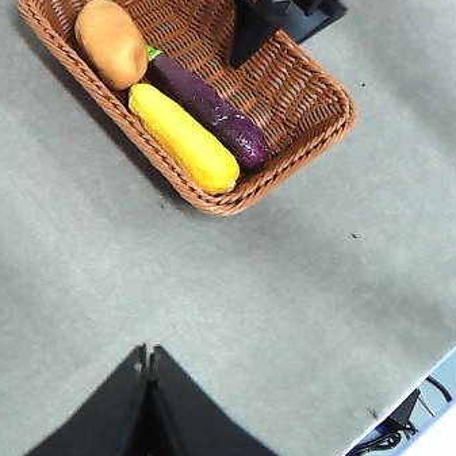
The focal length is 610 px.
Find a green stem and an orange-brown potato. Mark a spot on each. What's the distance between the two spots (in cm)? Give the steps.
Green stem: pixel (153, 53), depth ≈ 59.3 cm
Orange-brown potato: pixel (110, 43), depth ≈ 56.6 cm
Gap across the image ≈ 4.0 cm
Depth gap = 59.3 - 56.6 = 2.7 cm
Total distance = √(gap across the image² + depth gap²) = √(4.0² + 2.7²) = 4.8 cm
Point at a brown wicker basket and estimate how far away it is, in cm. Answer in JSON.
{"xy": [274, 168], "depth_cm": 51.9}
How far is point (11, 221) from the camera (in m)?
0.535
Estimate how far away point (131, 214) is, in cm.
55.3
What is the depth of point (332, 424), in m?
0.498
